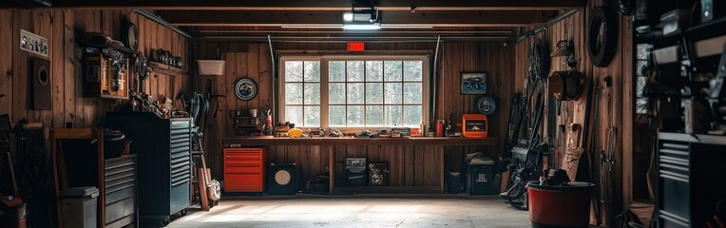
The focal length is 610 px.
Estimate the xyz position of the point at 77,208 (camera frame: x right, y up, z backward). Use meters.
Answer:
(-2.27, -0.75, -4.83)

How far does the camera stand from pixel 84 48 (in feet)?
18.5

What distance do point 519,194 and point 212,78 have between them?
4.60 m

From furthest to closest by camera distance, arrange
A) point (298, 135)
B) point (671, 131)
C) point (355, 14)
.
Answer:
point (298, 135) → point (355, 14) → point (671, 131)

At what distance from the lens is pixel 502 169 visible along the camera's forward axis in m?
8.52

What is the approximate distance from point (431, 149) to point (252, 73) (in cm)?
287

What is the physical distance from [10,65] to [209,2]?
189 centimetres

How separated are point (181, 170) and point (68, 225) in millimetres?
1799

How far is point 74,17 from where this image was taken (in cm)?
552

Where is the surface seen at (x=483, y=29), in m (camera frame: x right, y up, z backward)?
(1.76, 1.23, -8.91)

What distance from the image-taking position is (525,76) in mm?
8289

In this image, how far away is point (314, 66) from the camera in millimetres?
9039

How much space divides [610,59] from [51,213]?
16.4 ft

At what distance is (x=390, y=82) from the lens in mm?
9055

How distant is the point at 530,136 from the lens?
7.46 metres

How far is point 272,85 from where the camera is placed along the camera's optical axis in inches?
350

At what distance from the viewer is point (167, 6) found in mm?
5676

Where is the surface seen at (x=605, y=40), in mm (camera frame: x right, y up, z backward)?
(2191, 665, -5484)

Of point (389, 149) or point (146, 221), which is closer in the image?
point (146, 221)

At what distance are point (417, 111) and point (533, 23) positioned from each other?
230cm

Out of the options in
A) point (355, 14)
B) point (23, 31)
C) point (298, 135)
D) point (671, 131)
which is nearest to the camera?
point (671, 131)

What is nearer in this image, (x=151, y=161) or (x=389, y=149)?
(x=151, y=161)

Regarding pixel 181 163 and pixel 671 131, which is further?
pixel 181 163
